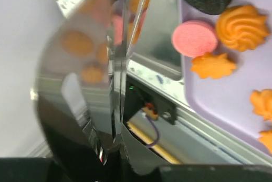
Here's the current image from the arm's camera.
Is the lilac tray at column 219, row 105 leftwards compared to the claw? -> no
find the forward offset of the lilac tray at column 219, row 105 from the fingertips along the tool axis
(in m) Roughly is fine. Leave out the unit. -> 0.08
